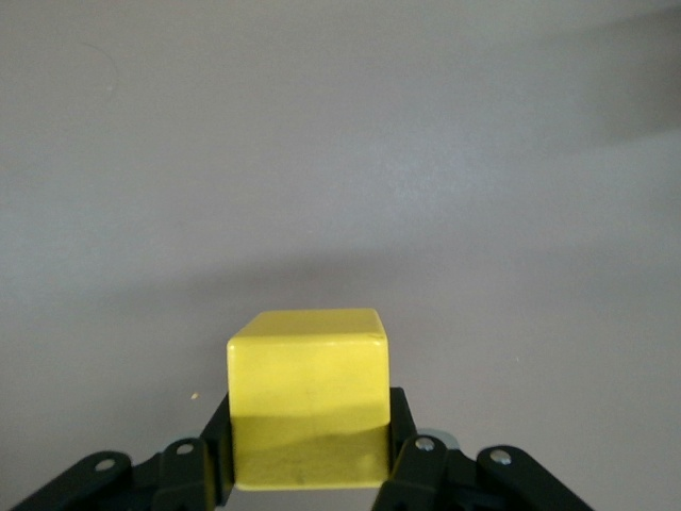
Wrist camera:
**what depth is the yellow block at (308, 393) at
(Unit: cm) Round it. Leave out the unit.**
13

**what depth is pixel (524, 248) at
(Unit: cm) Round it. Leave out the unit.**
37

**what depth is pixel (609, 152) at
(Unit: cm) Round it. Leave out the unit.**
36

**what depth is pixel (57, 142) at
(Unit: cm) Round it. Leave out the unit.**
38

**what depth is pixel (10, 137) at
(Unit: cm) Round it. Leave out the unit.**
38

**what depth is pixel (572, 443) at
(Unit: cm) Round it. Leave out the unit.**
38

